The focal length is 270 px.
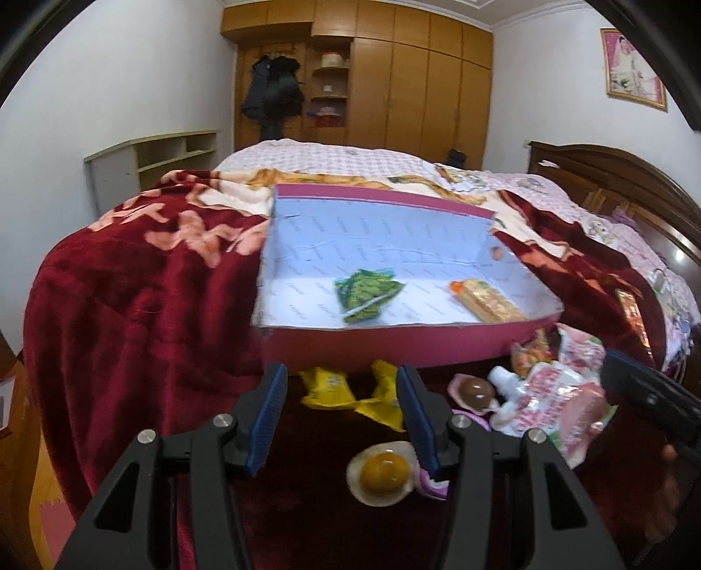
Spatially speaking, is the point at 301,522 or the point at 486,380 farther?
the point at 486,380

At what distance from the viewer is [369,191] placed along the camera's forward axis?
0.879ft

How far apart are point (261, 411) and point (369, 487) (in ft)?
0.283

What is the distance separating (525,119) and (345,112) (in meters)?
1.953

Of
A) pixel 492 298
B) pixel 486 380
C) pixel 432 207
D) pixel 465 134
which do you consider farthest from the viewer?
pixel 465 134

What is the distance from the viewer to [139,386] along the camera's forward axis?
0.506 ft

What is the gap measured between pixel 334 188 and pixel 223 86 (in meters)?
3.292

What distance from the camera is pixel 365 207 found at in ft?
0.916

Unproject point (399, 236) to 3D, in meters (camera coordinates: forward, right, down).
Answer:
(0.309, 0.072, -0.076)

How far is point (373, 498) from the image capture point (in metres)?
0.118

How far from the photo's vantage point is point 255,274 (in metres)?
0.265

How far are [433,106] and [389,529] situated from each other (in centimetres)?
321.1

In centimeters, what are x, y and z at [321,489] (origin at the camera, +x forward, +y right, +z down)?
(12.2, -1.0, 10.5)

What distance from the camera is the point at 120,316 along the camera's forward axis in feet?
0.622

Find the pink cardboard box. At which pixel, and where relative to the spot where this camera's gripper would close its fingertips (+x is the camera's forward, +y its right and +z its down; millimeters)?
[386, 347], offset (39, 31, -5)

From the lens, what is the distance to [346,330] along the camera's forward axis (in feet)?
0.511

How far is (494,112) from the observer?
6.868 ft

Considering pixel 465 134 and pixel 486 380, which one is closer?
pixel 486 380

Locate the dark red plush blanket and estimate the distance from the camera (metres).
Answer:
(132, 316), 0.197 metres
